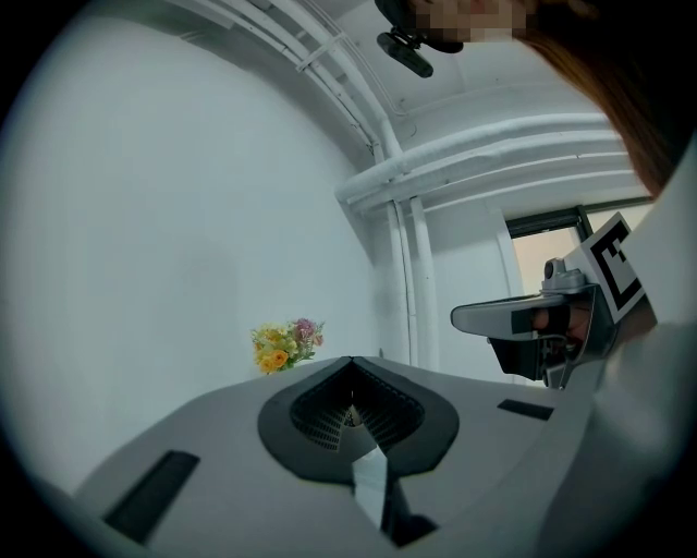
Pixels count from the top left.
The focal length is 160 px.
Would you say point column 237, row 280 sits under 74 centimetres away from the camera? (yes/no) Yes
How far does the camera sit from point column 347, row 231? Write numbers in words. One hundred twenty-one centimetres
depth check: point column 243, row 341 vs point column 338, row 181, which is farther Point column 338, row 181
